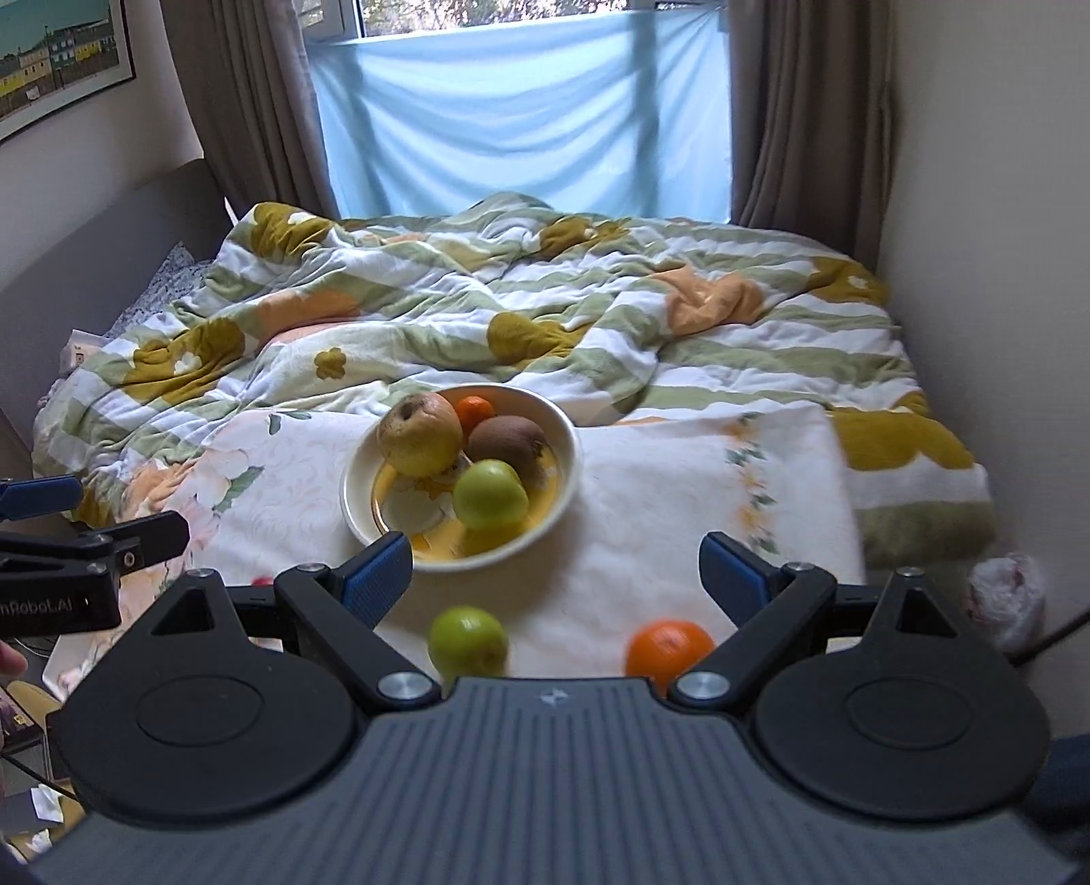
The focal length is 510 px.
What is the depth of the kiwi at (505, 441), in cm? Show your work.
Real size ≈ 5.9 cm
Opposite edges: (475, 428), (539, 457)
Size in pixels = √((539 - 475)² + (457 - 428)²) = 70 px
Depth = focal length × real size / size in pixels = 510 × 5.9 / 70 = 43.0 cm
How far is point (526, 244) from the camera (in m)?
1.140
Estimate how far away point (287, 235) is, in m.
1.048
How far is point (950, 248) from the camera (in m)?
0.750
